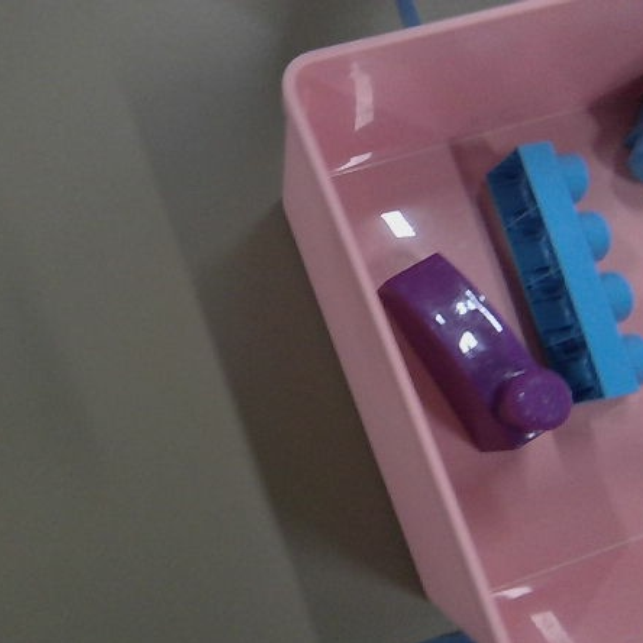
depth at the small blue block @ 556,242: 316 mm
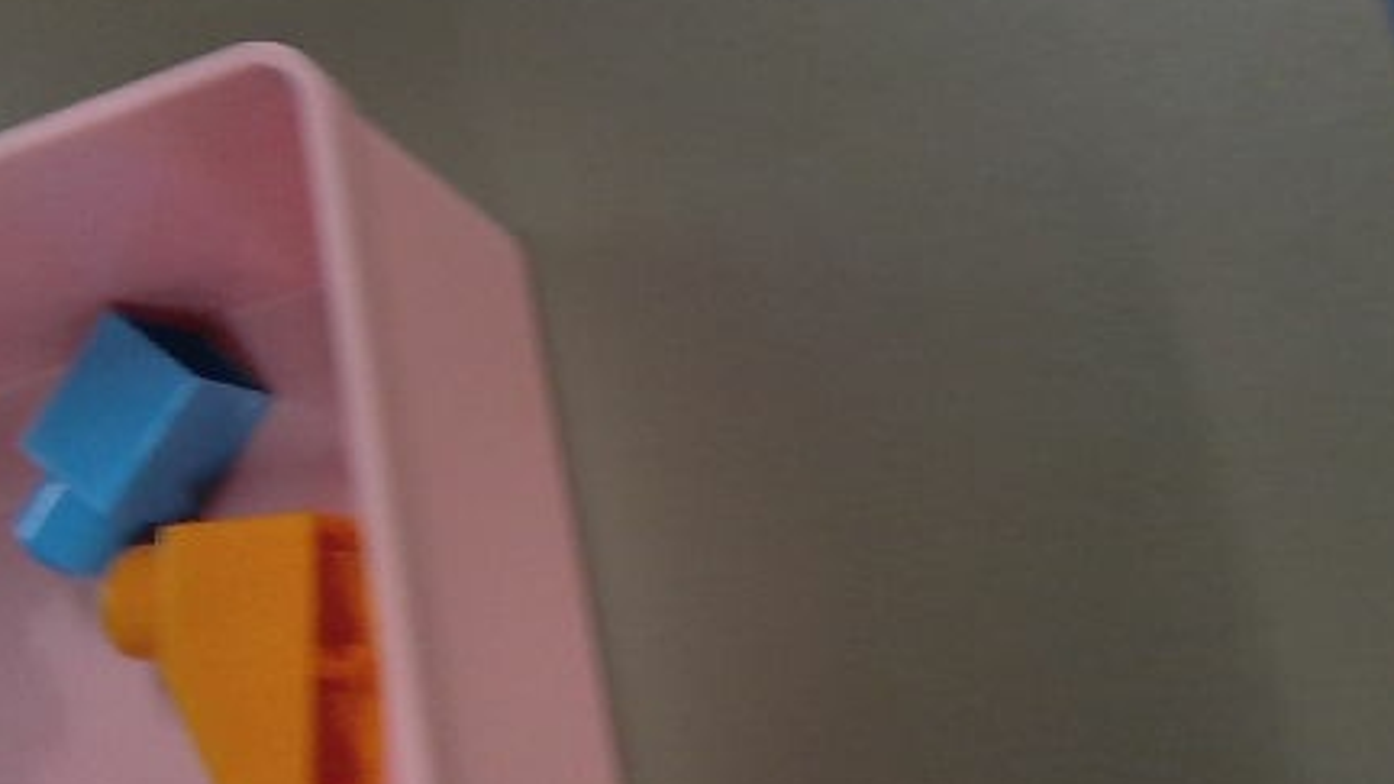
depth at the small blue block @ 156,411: 333 mm
